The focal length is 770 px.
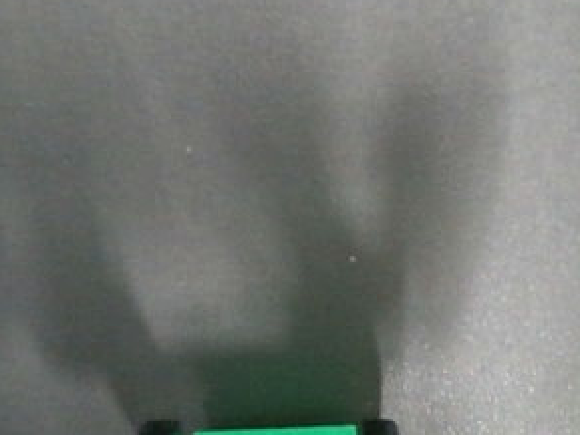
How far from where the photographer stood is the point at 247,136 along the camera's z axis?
0.146 metres

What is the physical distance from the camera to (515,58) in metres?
0.139

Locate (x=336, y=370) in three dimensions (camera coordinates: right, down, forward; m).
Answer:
(0.010, 0.032, 0.160)

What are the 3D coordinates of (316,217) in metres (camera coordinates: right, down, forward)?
(0.005, 0.000, 0.150)

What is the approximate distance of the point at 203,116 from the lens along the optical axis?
14.5 centimetres

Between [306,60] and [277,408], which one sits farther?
[277,408]

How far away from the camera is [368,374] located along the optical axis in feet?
0.526

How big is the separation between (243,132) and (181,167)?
0.014 m

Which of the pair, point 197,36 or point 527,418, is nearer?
point 197,36

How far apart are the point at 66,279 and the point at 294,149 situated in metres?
0.053

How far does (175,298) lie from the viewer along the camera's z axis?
15.7 centimetres

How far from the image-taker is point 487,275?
0.501 ft

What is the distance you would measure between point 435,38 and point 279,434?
83 millimetres

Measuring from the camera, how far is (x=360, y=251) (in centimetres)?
15.2

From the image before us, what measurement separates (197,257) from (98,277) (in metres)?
0.021

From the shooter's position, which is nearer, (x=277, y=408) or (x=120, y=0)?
(x=120, y=0)

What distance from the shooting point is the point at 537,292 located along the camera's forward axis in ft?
0.503

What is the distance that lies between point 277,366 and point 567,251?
0.063 m

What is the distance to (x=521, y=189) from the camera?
147mm

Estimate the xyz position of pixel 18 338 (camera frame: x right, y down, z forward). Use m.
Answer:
(-0.056, 0.025, 0.161)
